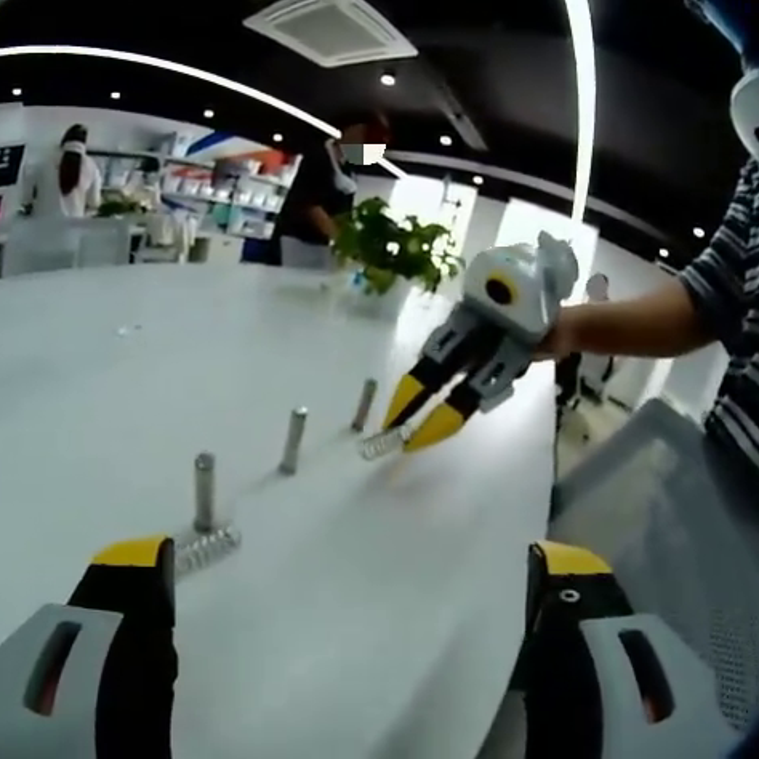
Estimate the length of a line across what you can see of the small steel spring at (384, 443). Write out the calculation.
Actual span ≈ 3.9 cm
Edges: (361, 452), (409, 434)
Span in pixels = √((409 − 361)² + (452 − 434)²) = 51 px
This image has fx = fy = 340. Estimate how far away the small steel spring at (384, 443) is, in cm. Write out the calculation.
Depth = focal length × actual span ÷ span in pixels = 340 × 3.9 ÷ 51 = 26.0 cm
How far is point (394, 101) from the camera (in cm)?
305.4
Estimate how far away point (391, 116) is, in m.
3.46
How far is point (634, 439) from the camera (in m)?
0.28
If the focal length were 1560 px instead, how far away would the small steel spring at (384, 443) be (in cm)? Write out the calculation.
Depth = focal length × actual span ÷ span in pixels = 1560 × 3.9 ÷ 51 = 119.3 cm
